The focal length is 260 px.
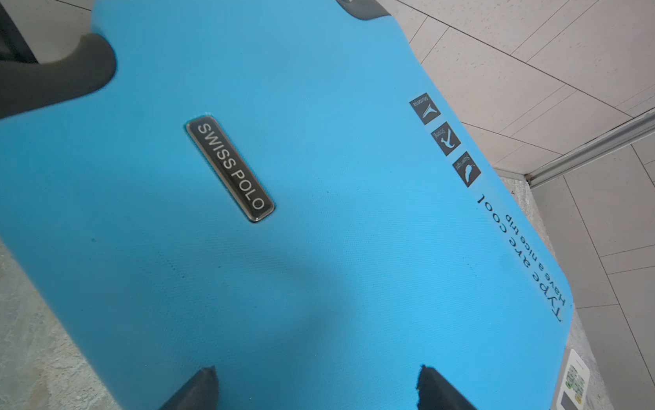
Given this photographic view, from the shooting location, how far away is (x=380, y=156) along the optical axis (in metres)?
0.177

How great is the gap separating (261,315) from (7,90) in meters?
0.134

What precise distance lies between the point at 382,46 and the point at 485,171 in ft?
0.412

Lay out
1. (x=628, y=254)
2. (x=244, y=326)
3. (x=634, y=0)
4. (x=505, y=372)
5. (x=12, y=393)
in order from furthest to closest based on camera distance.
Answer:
(x=628, y=254)
(x=634, y=0)
(x=12, y=393)
(x=505, y=372)
(x=244, y=326)

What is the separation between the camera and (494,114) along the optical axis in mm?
526

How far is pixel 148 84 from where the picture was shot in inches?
5.21

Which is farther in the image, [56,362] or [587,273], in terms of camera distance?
[587,273]

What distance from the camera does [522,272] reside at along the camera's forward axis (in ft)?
0.652

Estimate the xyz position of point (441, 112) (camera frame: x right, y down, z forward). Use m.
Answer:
(0.092, -0.069, 0.223)

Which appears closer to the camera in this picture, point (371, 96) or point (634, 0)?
point (371, 96)

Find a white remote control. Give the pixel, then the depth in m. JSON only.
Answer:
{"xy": [573, 391], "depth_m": 0.460}

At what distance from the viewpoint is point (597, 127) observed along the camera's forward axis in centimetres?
58.1

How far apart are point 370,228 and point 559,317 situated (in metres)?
0.175

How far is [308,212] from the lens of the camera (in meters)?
0.140

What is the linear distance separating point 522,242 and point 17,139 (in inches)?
11.87

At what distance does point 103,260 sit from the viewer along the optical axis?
0.323 ft

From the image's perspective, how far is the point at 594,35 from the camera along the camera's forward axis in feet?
1.335

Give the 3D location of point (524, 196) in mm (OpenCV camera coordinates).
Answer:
(485, -15, 669)
